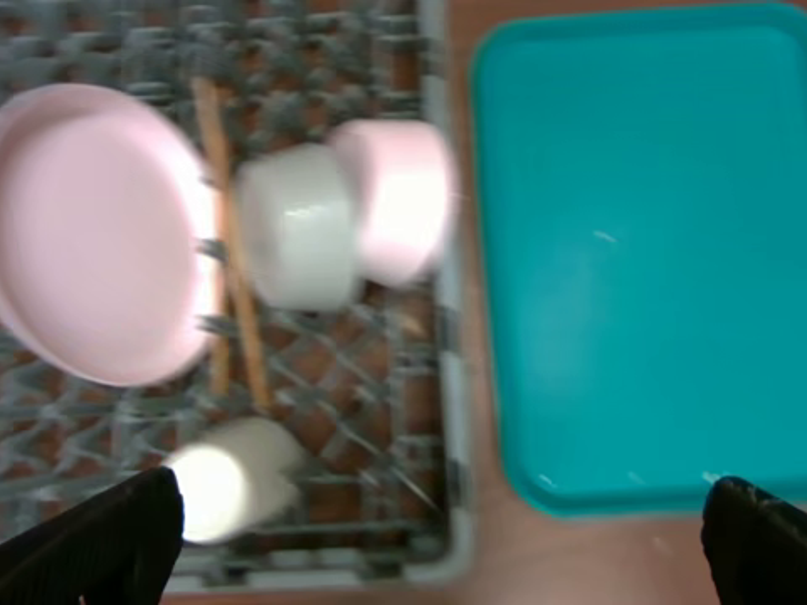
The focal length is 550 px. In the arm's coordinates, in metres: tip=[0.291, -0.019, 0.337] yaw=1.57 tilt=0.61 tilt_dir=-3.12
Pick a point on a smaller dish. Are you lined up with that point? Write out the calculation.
Smaller dish: at (86, 199)
Spot straight below the gripper: (448, 420)
Gap right in the picture ≈ -0.228 m
Gap up in the picture ≈ 0.135 m
Picture right, in the arm's axes = (cos(yaw), sin(yaw)) = (cos(1.57), sin(1.57)) = (0.001, 1.000)
Picture up, in the arm's axes = (-sin(yaw), cos(yaw)) = (-1.000, 0.001)
Move = gap right · picture right + gap up · picture up = -0.228 · (0.001, 1.000) + 0.135 · (-1.000, 0.001) = (-0.135, -0.228) m
Target = tip + move = (0.291, -0.019) + (-0.135, -0.228) = (0.156, -0.247) m
Distance to move = √((-0.135)² + (-0.228)²) = 0.265 m
Lined up (within 0.02 m)? 0.265 ≥ 0.02, so no
